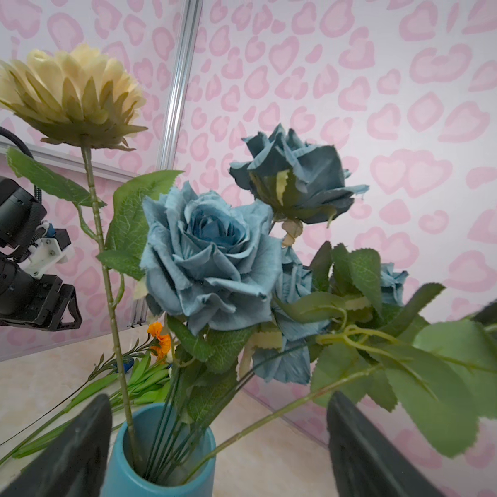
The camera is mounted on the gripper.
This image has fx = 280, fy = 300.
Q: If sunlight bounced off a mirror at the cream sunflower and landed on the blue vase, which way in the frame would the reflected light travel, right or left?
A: right
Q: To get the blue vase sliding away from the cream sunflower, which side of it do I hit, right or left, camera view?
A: left
